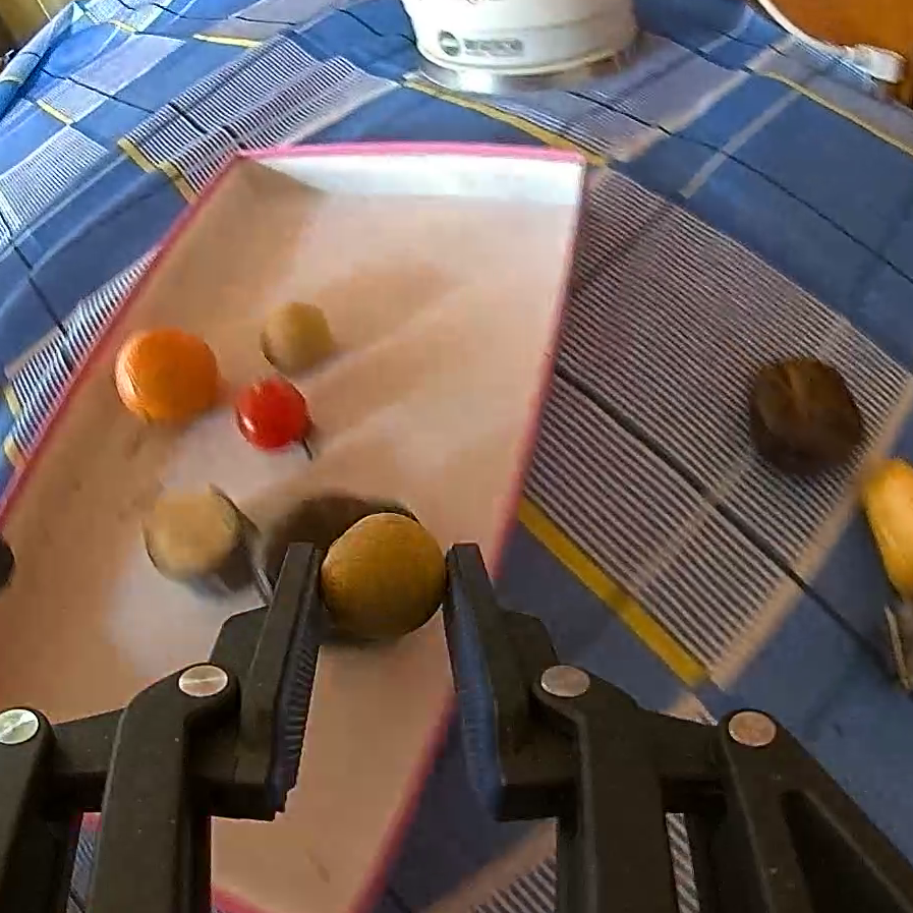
Q: Please state which is smaller in reality, the orange at <166, 369> or the brown-yellow round fruit at <386, 563>.
A: the brown-yellow round fruit
Q: If the robot picked up the brown-yellow round fruit at <386, 563> and carried it to the cloth at <771, 209>, would that object end up farther from the camera or closer to it than where it started?
A: farther
Q: So to get the brown-yellow round fruit at <386, 563> to the tray at <432, 254>, are we moving it closer to the camera or farther from the camera?
A: farther
Q: Reply with right or left: which side of the orange at <166, 369> is the brown-yellow round fruit at <386, 563> on in the image?
A: right
Q: Given the orange at <166, 369>, is the cloth at <771, 209> left or right of it in the image?
A: right
Q: For a robot that picked up the tray at <432, 254>, which way would it carry it to reach the orange at <166, 369>, left or right in the frame?
A: left
Q: hey, quick one: if someone slid the orange at <166, 369> over to the brown-yellow round fruit at <386, 563>, would it be getting closer to the camera or farther from it?
A: closer
